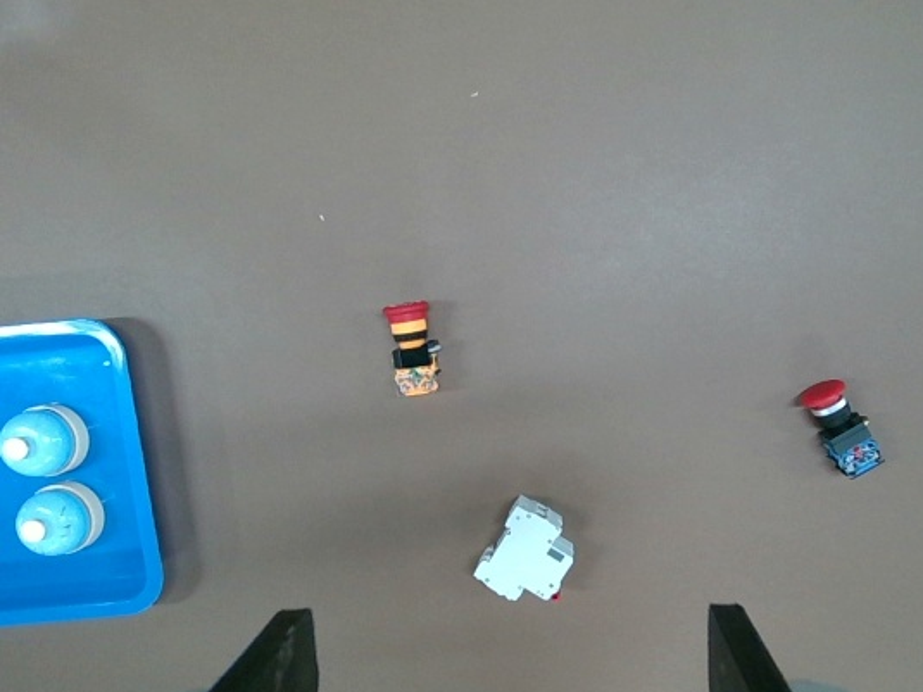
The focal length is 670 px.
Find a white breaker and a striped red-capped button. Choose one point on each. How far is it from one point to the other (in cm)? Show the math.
White breaker: pixel (523, 551), depth ≈ 56.3 cm
Striped red-capped button: pixel (413, 344), depth ≈ 55.4 cm
Difference in the image plane ≈ 19.6 cm
Depth difference = 56.3 - 55.4 = 0.9 cm
Distance = √(difference in the image plane² + depth difference²) = √(19.6² + 0.9²) = 19.6 cm
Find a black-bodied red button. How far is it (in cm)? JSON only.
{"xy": [839, 427], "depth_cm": 55.0}
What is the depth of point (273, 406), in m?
0.591
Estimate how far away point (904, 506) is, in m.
0.581
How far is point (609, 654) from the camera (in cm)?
60.8
